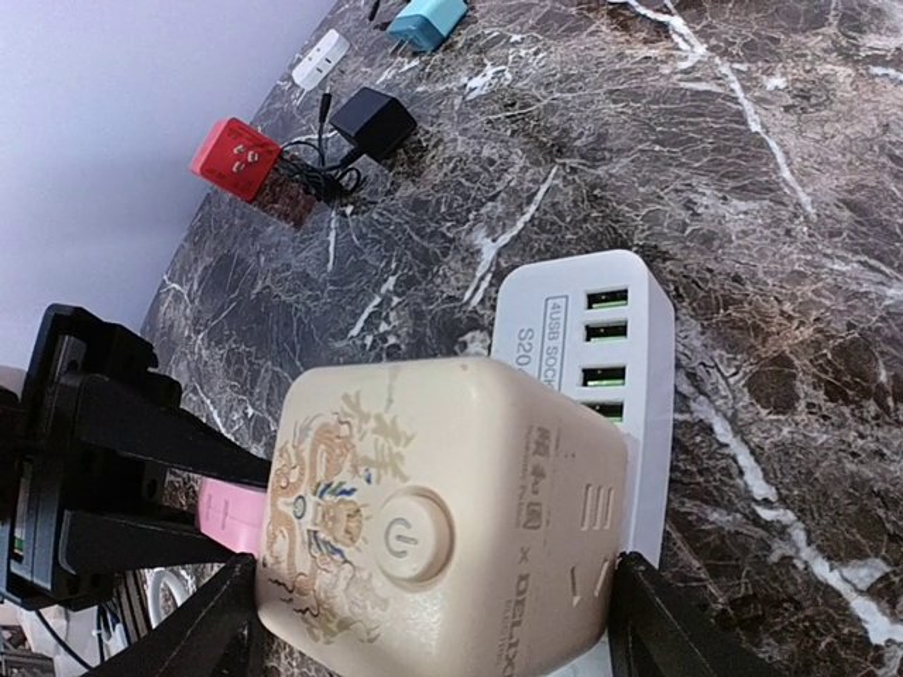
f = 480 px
Operator: Turn the image upside down: which of the beige cube plug at <440, 543> or the red cube at <236, 158> would now appear lower?
Robot: the red cube
Operator: Flicking between left and right images of a stereo camera here, which would appear to jump less: the beige cube plug at <440, 543> or the red cube at <236, 158>?
Robot: the red cube
Operator: To shift the view from the beige cube plug at <440, 543> toward the red cube at <236, 158>, should the camera pan right or left?
Robot: left
Operator: If a cover slid in from the right edge of the image, would the beige cube plug at <440, 543> be hidden after or before the red cube at <236, 158>?
Robot: before
